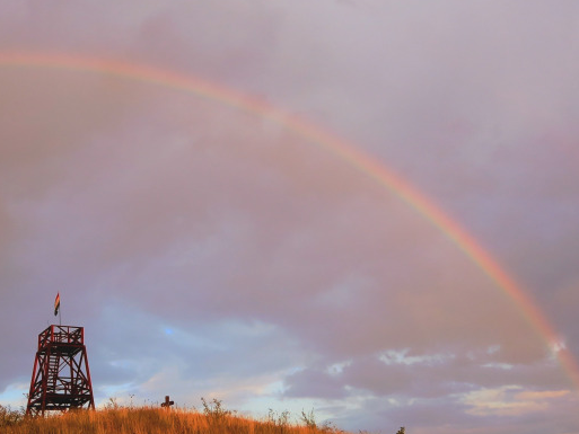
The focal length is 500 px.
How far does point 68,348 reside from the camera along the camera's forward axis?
28.0 metres

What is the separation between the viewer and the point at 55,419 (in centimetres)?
1448

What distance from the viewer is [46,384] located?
86.8ft

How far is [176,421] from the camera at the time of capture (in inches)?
617

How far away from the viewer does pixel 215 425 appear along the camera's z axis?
50.4ft

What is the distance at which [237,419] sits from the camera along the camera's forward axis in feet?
56.2

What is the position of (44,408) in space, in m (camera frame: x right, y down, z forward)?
(-13.71, 10.94, 25.84)

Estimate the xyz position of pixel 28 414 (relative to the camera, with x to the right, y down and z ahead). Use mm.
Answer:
(-8607, 6642, 15172)

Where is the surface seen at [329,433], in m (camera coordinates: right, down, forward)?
(1.27, 7.47, 16.74)

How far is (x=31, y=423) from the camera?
1380 cm

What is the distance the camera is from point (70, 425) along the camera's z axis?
13.8m

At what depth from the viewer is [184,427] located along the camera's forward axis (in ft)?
47.7
